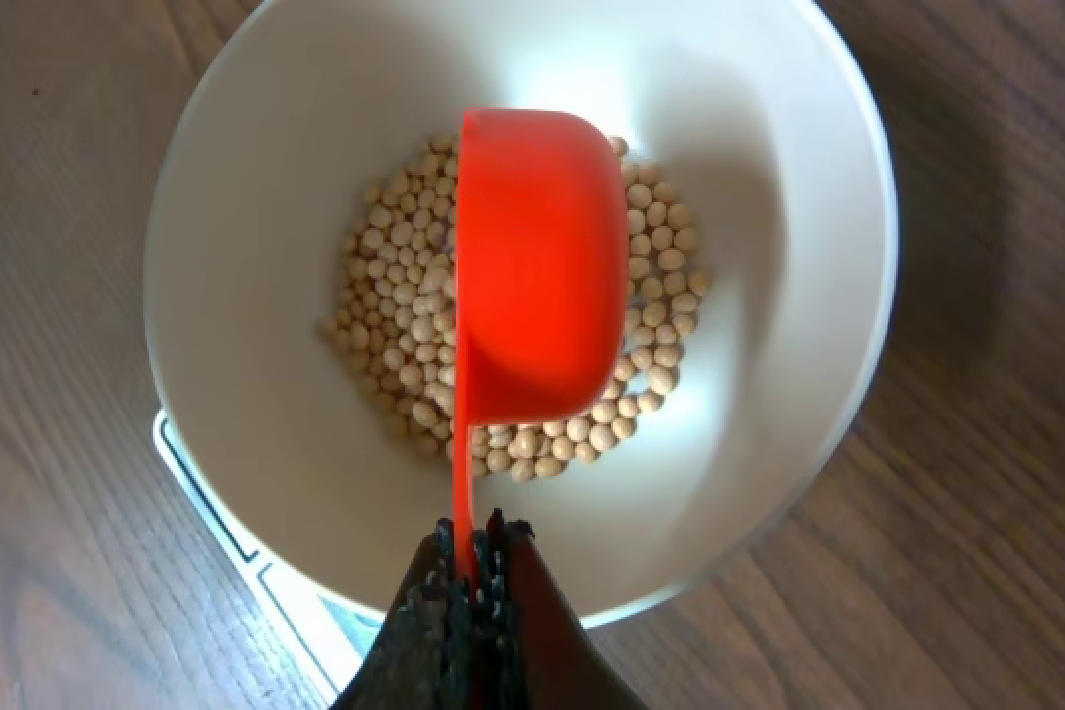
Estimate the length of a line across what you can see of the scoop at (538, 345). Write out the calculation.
Physical size ≈ 2.8 cm
Opposite edges: (457, 345), (620, 347)
Size in the image = √((620 − 457)² + (347 − 345)²) = 163 px
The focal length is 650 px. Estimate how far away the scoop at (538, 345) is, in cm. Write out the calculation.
Depth = focal length × physical size ÷ size in the image = 650 × 2.8 ÷ 163 = 11.2 cm
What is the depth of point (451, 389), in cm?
19.8
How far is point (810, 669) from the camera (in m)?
0.20
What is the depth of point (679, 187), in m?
0.18
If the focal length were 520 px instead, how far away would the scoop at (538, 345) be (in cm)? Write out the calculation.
Depth = focal length × physical size ÷ size in the image = 520 × 2.8 ÷ 163 = 8.9 cm
